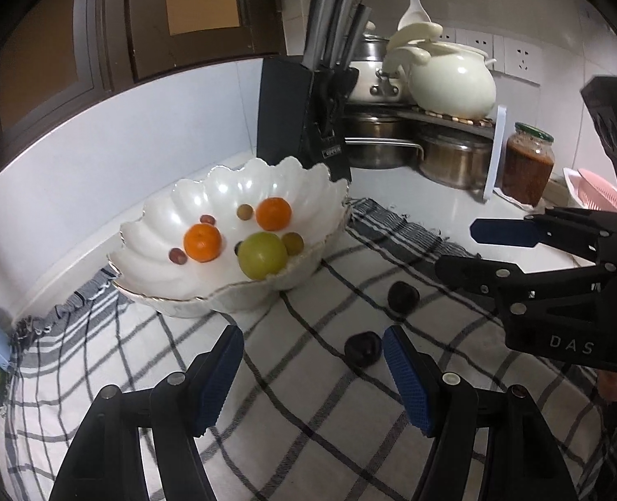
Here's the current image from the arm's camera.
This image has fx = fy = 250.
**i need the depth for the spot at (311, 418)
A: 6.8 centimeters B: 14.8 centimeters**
B

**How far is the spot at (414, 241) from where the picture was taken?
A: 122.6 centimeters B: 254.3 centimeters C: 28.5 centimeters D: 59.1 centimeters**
C

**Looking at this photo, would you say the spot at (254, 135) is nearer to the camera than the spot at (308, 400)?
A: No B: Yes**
A

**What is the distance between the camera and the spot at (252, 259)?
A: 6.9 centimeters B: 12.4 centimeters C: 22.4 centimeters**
C

